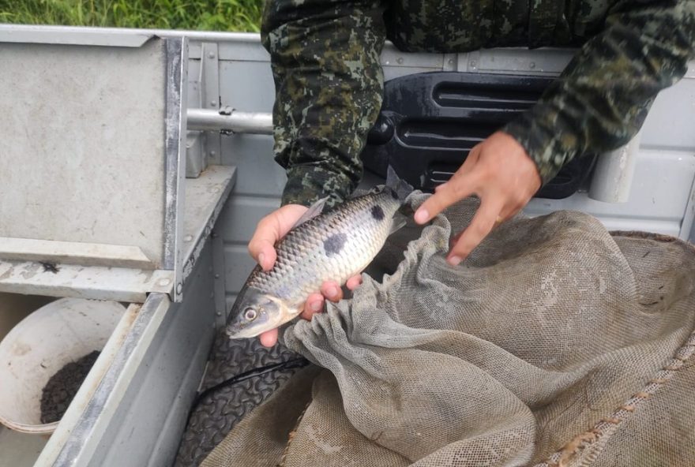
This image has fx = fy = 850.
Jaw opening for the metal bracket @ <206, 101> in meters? 0.05m
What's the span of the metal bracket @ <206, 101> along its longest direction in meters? 0.23m
